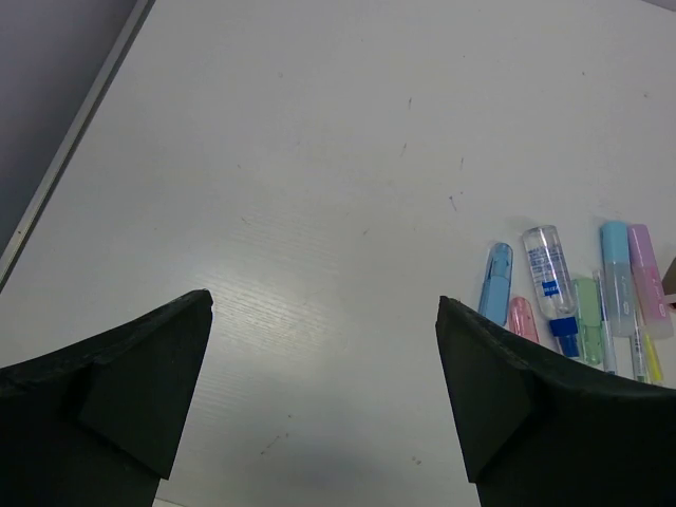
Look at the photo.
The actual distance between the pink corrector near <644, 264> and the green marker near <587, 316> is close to 8.8 centimetres.
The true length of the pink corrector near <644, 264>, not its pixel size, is 11.6 centimetres.
